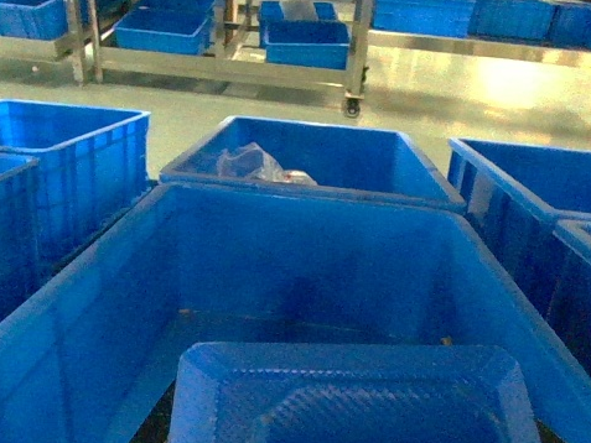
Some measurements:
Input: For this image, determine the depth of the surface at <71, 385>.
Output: 12.5 inches
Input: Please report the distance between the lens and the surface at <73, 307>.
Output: 12.4 inches
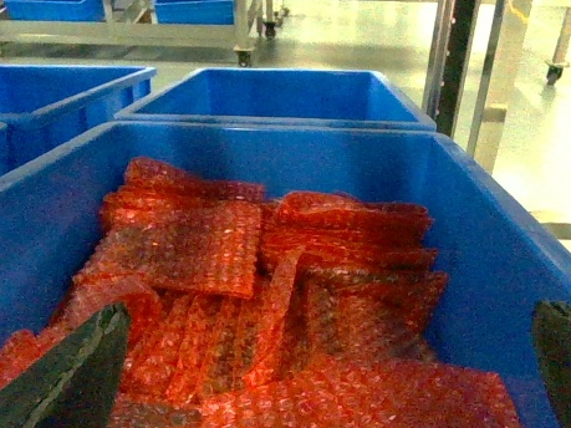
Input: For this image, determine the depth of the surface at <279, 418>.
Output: 9.4 inches
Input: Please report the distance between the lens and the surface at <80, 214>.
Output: 16.4 inches
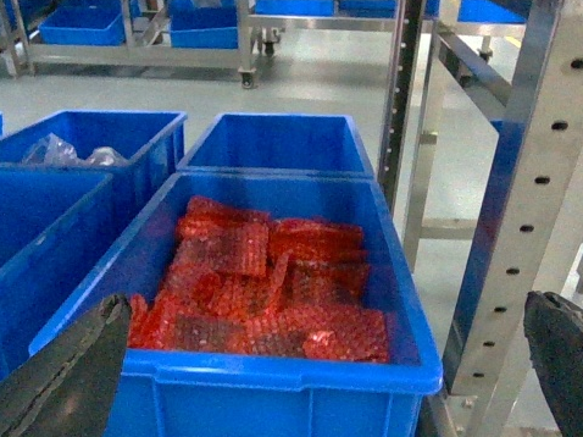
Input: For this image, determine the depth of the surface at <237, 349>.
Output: 21.0 inches
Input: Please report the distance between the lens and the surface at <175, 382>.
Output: 15.4 inches
